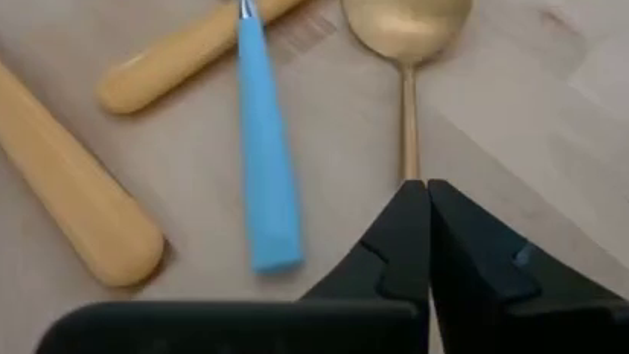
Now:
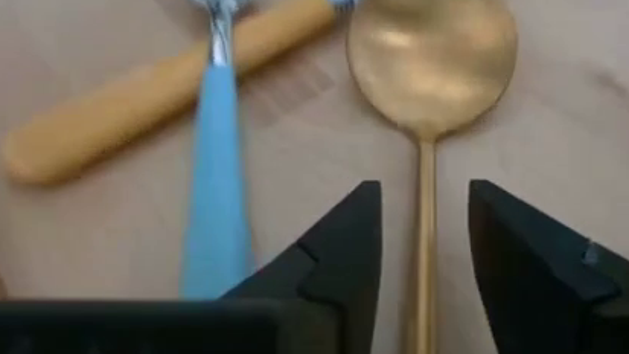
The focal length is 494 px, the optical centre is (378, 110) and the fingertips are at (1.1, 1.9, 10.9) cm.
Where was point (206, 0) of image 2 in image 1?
out of view
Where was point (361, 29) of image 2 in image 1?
out of view
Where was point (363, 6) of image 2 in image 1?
out of view
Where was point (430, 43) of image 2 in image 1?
out of view
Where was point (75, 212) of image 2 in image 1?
[156, 134]
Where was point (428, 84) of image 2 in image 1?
[407, 26]
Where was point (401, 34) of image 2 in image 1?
out of view
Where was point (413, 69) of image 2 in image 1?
[395, 15]
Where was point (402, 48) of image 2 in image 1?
out of view
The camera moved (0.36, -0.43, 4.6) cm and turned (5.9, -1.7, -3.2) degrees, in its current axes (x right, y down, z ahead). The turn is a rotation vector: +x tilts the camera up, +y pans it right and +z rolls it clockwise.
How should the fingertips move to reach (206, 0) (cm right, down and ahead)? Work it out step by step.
Match in image 1: out of view, so can't triangulate
Depth ≈ 15.2 cm
Right of the camera = (x - centre x) · depth / focal length = (206 - 378) · 15.2 / 494 = -5.3 cm
Down from the camera = (y - centre y) · depth / focal length = (0 - 110) · 15.2 / 494 = -3.4 cm
Offset = (right, down, depth) - fingertips = (-5.3, -3.4, 15.2) - (1.1, 1.9, 10.9) = (-6.4, -5.3, 4.3) cm
Would closing now pinch that exact spot? no
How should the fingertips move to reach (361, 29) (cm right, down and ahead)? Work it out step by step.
Match in image 1: out of view, so can't triangulate
Depth ≈ 14.9 cm
Right of the camera = (x - centre x) · depth / focal length = (361 - 378) · 14.9 / 494 = -0.5 cm
Down from the camera = (y - centre y) · depth / focal length = (29 - 110) · 14.9 / 494 = -2.4 cm
Offset = (right, down, depth) - fingertips = (-0.5, -2.4, 14.9) - (1.1, 1.9, 10.9) = (-1.6, -4.3, 4.0) cm
Would closing now pinch that exact spot? no
